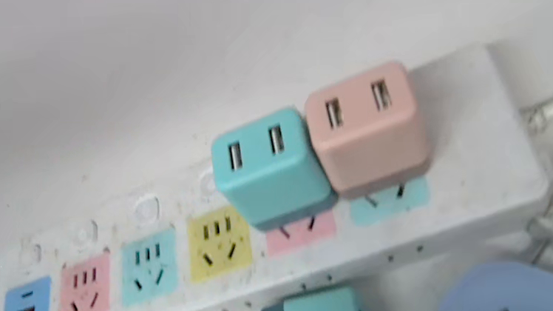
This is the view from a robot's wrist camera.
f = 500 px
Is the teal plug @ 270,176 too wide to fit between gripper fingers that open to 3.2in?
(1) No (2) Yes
(1) No
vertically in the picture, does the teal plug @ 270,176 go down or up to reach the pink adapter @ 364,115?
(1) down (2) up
(2) up
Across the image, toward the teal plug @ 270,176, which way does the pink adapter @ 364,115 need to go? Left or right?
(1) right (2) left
(2) left
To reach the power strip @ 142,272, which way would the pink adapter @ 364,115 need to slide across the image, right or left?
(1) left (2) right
(1) left
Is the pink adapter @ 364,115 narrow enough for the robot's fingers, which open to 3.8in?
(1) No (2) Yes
(2) Yes
